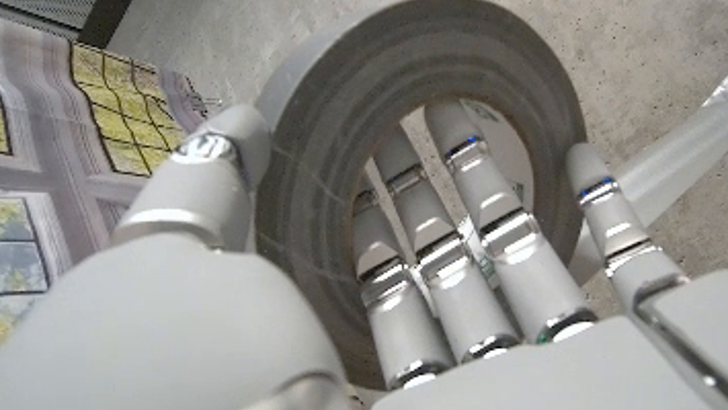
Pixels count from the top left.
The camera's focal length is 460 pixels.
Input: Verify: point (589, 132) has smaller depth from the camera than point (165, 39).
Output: yes
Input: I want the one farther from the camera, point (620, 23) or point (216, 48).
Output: point (216, 48)
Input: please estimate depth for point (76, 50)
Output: 88.5 centimeters
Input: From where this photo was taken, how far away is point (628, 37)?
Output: 64.4 centimeters
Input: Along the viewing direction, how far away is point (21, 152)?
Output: 67.0 centimeters
